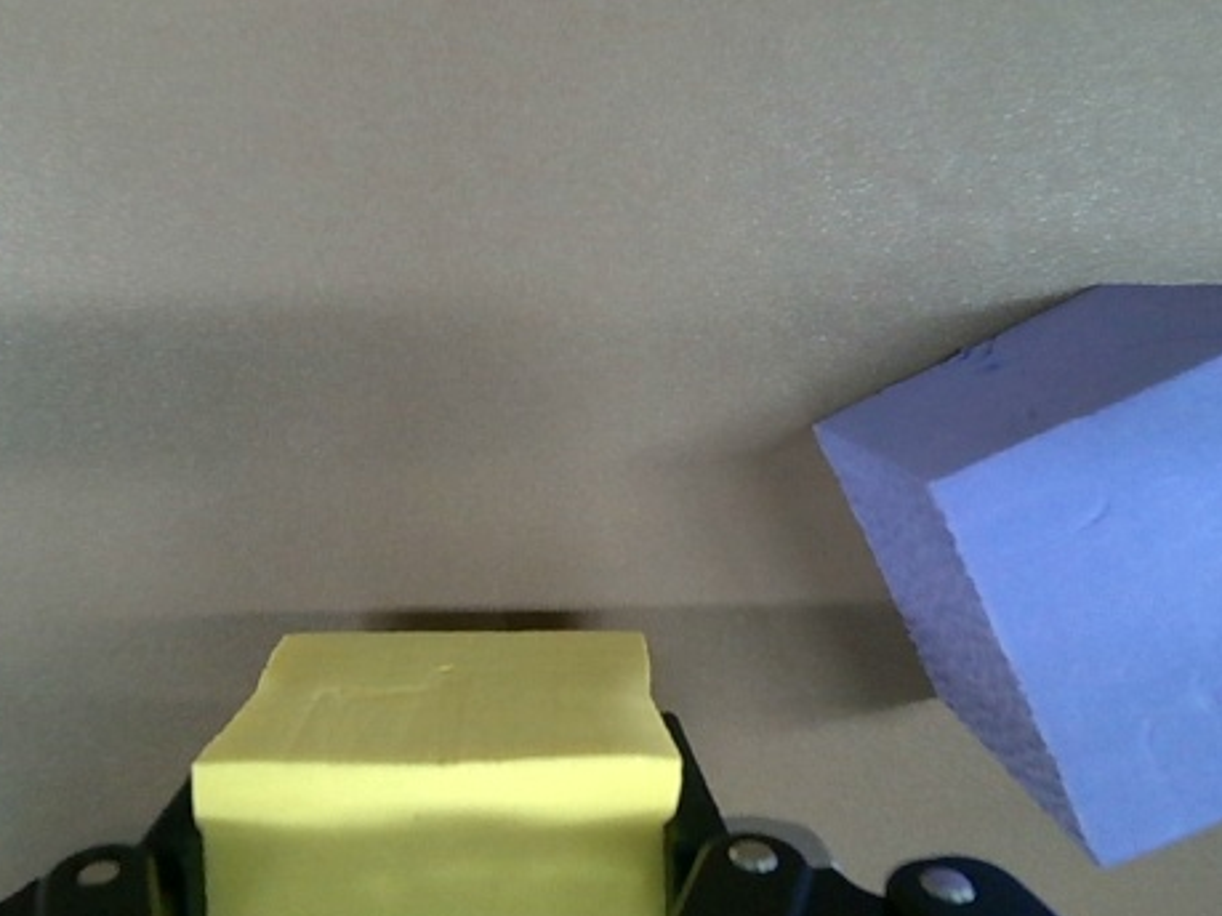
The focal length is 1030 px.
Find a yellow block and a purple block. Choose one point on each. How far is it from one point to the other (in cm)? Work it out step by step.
Yellow block: at (435, 808), depth ≈ 12.5 cm
Purple block: at (1108, 501), depth ≈ 13.4 cm
Difference in the image plane ≈ 9.5 cm
Depth difference = 13.4 - 12.5 = 0.9 cm
Straight-line distance = √(difference in the image plane² + depth difference²) = √(9.5² + 0.9²) = 9.5 cm
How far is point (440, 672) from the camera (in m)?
0.16
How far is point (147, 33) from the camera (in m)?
0.19
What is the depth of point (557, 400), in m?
0.19
